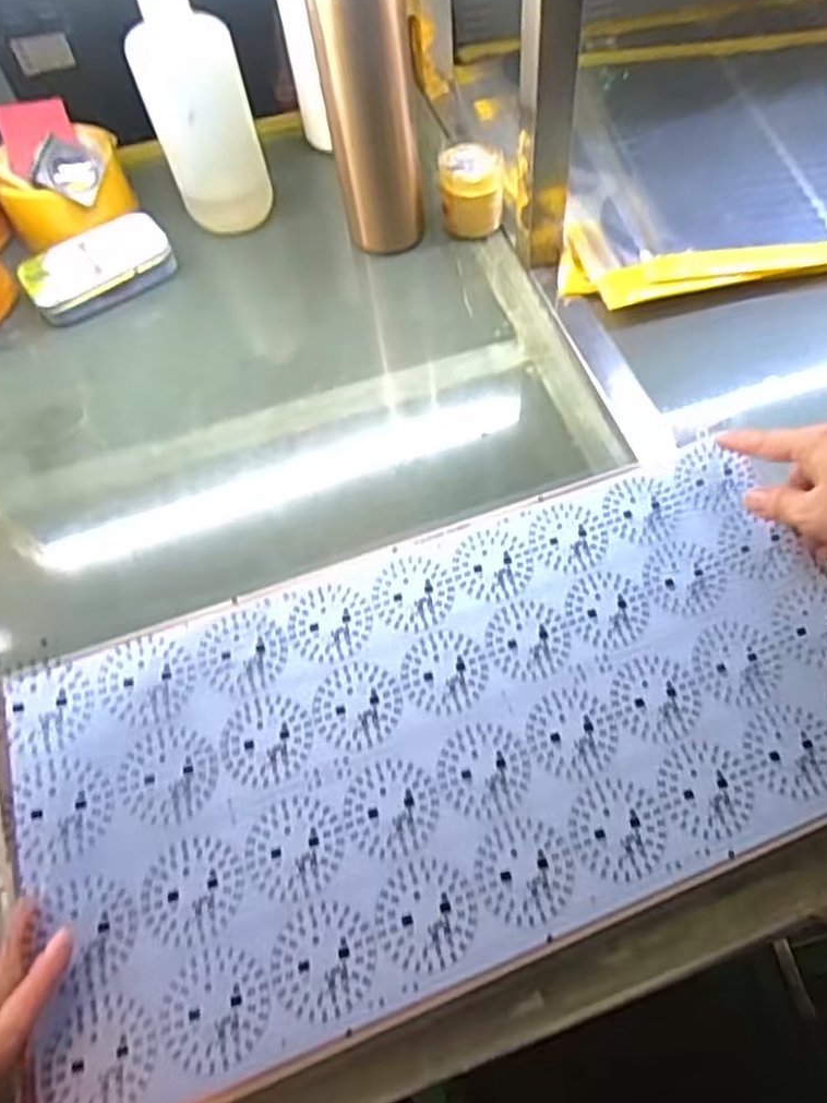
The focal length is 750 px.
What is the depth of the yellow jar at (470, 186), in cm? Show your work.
Endpoints: (470, 143), (470, 241)
Real size ≈ 8.0 cm
Size in the image = 241 - 143 = 98 px
Distance = focal length · real size / size in the image = 750 · 8.0 / 98 = 61.2 cm
